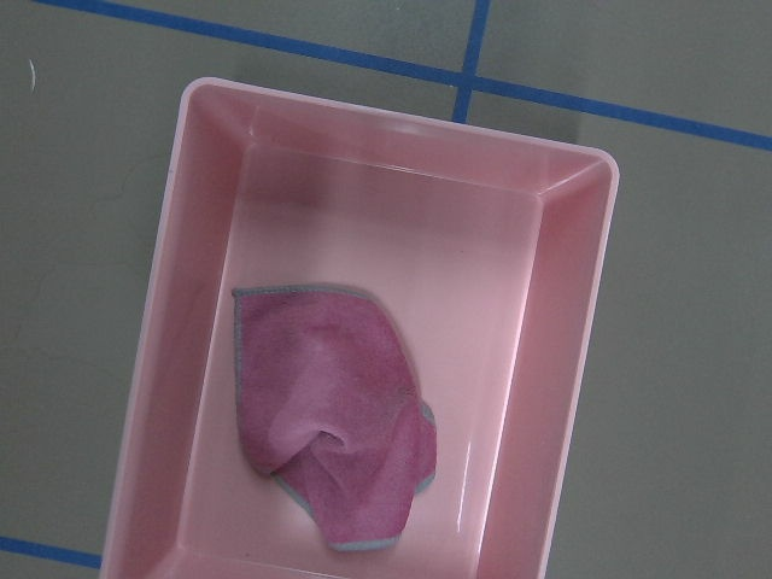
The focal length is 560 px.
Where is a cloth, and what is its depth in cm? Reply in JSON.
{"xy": [332, 415], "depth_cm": 38.9}
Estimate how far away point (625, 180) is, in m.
0.412
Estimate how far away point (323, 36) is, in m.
0.407
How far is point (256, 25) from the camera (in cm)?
40.7
